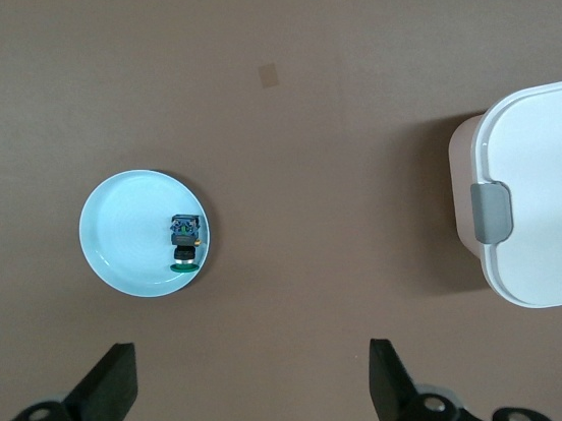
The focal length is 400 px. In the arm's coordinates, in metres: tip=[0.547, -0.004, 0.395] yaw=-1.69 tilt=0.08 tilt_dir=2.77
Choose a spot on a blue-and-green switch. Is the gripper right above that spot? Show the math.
Blue-and-green switch: pixel (185, 242)
Going straight down, the gripper lands at: (278, 195)
Error right in the image ≈ -0.128 m
Error up in the image ≈ -0.059 m
Image right, in the arm's axes = (cos(yaw), sin(yaw)) = (cos(-1.69), sin(-1.69)) = (-0.119, -0.993)
Image up, in the arm's axes = (-sin(yaw), cos(yaw)) = (0.993, -0.119)
Move = error right × image right + error up × image up = -0.128 × (-0.119, -0.993) + (-0.059) × (0.993, -0.119) = (-0.043, 0.134) m
New position = tip + move = (0.547, -0.004) + (-0.043, 0.134) = (0.504, 0.130) m
Length of the move = √((-0.043)² + 0.134²) = 0.141 m
Lined up (within 0.02 m)? 0.141 ≥ 0.02, so no
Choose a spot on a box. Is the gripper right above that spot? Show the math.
Box: pixel (536, 205)
Going straight down, the gripper lands at: (278, 195)
Error right in the image ≈ 0.264 m
Error up in the image ≈ 0.011 m (measured in the arm's xy plane; from this camera angle, the point appears below the landing spot)
Image right, in the arm's axes = (cos(yaw), sin(yaw)) = (cos(-1.69), sin(-1.69)) = (-0.119, -0.993)
Image up, in the arm's axes = (-sin(yaw), cos(yaw)) = (0.993, -0.119)
Move = error right × image right + error up × image up = 0.264 × (-0.119, -0.993) + 0.011 × (0.993, -0.119) = (-0.020, -0.263) m
New position = tip + move = (0.547, -0.004) + (-0.020, -0.263) = (0.527, -0.267) m
Length of the move = √((-0.020)² + (-0.263)²) = 0.264 m
Lined up (within 0.02 m)? 0.264 ≥ 0.02, so no
